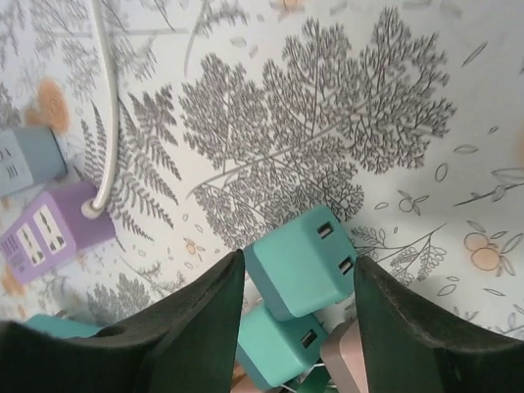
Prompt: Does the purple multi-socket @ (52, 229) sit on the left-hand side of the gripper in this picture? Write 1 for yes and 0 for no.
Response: 1

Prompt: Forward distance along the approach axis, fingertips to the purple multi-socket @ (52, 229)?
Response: 9.2cm

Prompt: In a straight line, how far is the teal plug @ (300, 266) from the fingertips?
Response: 1.7cm

